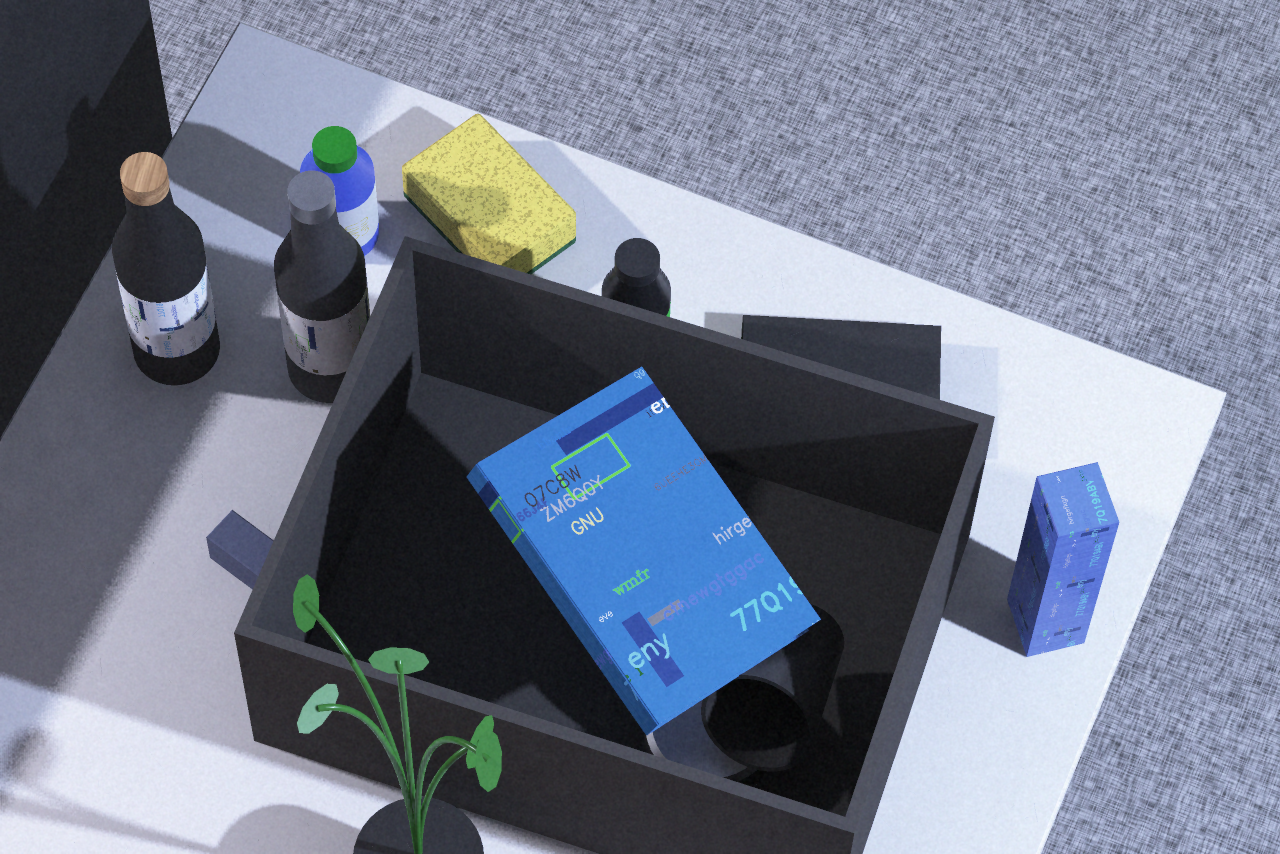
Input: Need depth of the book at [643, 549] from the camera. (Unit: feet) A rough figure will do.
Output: 8 feet
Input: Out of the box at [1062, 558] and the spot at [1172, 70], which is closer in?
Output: the box at [1062, 558]
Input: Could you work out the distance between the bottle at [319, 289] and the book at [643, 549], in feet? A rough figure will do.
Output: 1 foot
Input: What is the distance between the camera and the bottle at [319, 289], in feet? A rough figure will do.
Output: 8 feet
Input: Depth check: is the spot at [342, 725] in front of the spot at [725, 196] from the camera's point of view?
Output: yes
